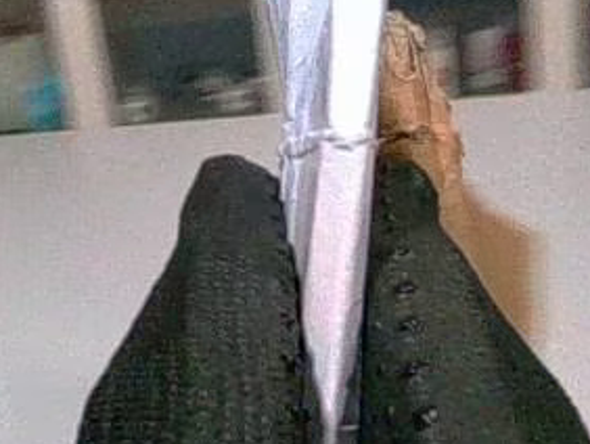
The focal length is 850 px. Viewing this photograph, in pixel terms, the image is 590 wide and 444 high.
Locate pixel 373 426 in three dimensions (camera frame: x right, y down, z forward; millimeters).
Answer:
(6, 15, 67)

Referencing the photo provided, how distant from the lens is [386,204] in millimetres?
85

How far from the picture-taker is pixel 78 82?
1.124 metres

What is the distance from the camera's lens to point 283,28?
10.0 centimetres

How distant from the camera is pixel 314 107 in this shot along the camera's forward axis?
0.279 feet

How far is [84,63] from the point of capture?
1.112 meters

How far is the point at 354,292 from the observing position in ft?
0.240

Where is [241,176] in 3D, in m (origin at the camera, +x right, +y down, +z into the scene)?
(-0.006, -0.005, 0.088)

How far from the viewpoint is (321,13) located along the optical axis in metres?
0.094

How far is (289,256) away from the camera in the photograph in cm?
7.6

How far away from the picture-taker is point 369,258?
77 mm

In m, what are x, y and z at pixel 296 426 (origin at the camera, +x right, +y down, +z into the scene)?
(0.000, 0.014, 0.061)
